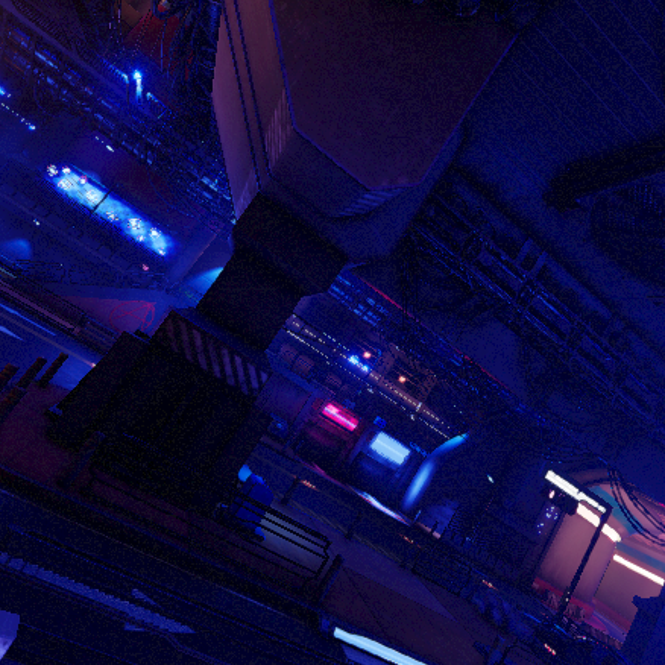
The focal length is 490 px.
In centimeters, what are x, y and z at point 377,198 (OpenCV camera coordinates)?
(99, -284, 1019)

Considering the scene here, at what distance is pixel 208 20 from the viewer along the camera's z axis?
20.0 metres

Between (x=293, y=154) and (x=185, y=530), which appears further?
(x=185, y=530)

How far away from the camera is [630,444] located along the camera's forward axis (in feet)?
69.2

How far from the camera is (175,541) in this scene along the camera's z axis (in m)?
9.66

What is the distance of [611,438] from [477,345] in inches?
331

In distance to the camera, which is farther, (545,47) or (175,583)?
(545,47)

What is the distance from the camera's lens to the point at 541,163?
13.4 metres

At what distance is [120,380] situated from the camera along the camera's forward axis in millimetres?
11521

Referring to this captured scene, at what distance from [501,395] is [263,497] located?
91.7 ft

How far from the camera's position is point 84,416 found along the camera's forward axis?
1134cm

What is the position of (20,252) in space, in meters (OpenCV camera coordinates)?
(-22.58, -5.87, 38.34)

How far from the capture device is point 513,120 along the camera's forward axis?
12.6 m

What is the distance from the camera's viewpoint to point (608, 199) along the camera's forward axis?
1178 cm

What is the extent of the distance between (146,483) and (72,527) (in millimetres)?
2872

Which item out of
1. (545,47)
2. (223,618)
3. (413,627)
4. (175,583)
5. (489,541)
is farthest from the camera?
(489,541)

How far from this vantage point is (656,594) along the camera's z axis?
6236 cm

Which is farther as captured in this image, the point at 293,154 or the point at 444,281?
the point at 444,281

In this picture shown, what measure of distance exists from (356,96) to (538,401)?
15728 mm

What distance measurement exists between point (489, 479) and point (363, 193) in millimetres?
34825

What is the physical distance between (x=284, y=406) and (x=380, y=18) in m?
31.1

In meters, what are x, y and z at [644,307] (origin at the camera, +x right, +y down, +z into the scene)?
(11.41, -0.91, 16.56)

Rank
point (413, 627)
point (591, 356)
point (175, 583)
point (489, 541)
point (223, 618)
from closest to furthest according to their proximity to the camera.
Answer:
1. point (223, 618)
2. point (175, 583)
3. point (413, 627)
4. point (591, 356)
5. point (489, 541)
